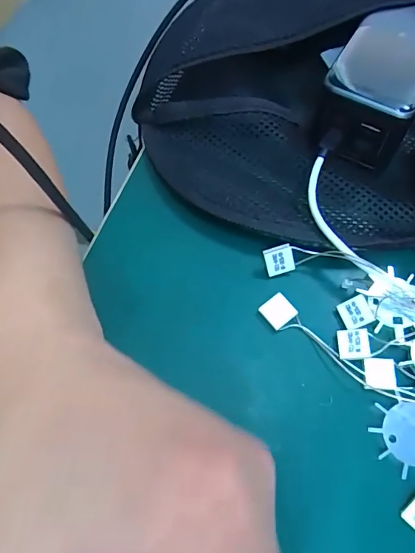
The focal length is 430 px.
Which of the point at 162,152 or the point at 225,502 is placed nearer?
the point at 225,502

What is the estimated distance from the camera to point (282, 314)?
227 millimetres

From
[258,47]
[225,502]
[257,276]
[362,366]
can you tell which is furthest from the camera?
[258,47]

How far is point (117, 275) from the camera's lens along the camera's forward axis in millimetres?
259

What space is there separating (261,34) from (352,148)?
0.098 metres

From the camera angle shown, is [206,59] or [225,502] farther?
[206,59]

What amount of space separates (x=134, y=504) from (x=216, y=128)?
23.2 cm

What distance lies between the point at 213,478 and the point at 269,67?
0.270 metres

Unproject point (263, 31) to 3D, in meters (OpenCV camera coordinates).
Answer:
(0.036, -0.158, 0.272)

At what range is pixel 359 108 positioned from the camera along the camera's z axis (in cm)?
23.1

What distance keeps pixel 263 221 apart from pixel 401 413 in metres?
0.122

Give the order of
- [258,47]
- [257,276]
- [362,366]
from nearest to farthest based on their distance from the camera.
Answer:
[362,366], [257,276], [258,47]

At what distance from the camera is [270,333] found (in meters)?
0.230

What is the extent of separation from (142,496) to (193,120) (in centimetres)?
23.2

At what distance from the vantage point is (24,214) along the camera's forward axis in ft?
0.665

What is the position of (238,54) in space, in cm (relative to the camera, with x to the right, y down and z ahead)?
(2.0, -14.2, 27.0)

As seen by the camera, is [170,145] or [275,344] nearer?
[275,344]

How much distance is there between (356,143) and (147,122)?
0.134 meters

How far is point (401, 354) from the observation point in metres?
0.217

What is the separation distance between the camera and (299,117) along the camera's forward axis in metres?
0.279

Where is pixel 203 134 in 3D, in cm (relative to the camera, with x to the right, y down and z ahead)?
(-0.3, -9.2, 27.5)

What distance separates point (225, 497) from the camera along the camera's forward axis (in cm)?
9.8

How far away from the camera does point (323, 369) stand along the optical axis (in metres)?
0.220
